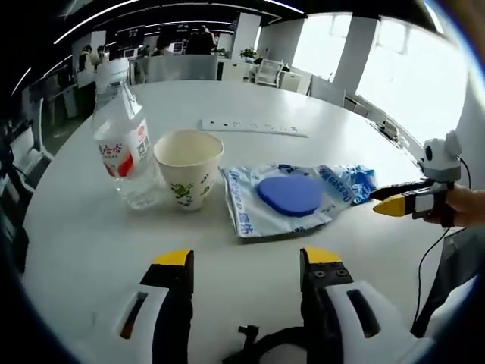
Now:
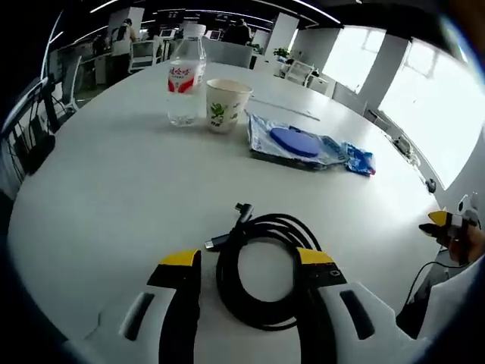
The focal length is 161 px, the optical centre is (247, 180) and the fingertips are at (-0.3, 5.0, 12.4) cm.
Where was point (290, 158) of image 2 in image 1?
[290, 230]
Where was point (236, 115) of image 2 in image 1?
[207, 188]
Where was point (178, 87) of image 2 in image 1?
[117, 170]
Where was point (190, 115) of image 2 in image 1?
[150, 191]
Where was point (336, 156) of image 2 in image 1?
[341, 199]
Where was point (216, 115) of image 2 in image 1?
[181, 196]
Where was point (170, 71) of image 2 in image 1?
[100, 150]
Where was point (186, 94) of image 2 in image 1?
[130, 178]
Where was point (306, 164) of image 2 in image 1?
[310, 230]
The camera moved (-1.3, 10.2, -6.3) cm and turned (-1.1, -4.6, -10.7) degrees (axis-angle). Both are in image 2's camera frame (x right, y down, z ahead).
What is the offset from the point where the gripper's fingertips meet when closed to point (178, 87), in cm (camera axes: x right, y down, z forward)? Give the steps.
Match in image 1: (117, 170)
Lens distortion: too large to triangulate
Estimated depth: about 19.1 cm
Right of the camera: about -10.1 cm
Down from the camera: about -13.6 cm
From the fingertips = (right, down, depth) - fingertips = (-10.1, -13.6, 19.1) - (-0.3, 5.0, 12.4) = (-9.8, -18.6, 6.7) cm
If I closed now, would that point be between the fingertips? no
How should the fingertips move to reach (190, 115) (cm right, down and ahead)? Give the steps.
Match in image 1: (150, 191)
Lens distortion: too large to triangulate
Estimated depth: about 24.1 cm
Right of the camera: about -9.4 cm
Down from the camera: about -10.8 cm
From the fingertips = (right, down, depth) - fingertips = (-9.4, -10.8, 24.1) - (-0.3, 5.0, 12.4) = (-9.1, -15.8, 11.7) cm
If I closed now, would that point be between the fingertips? no
